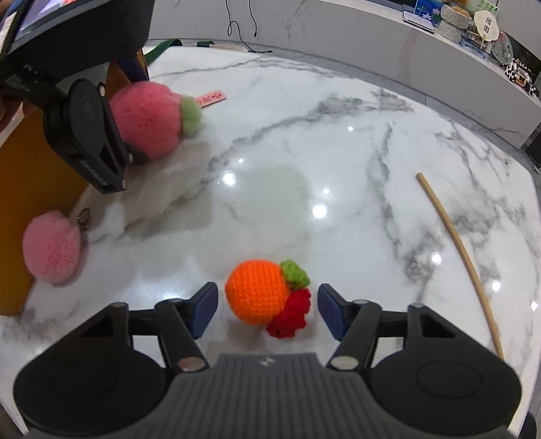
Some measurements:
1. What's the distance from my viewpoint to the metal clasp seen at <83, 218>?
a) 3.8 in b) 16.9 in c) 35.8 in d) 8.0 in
d
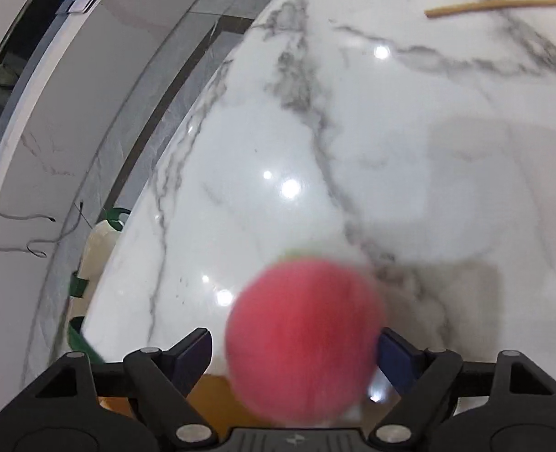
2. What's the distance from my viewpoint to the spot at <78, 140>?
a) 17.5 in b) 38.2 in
b
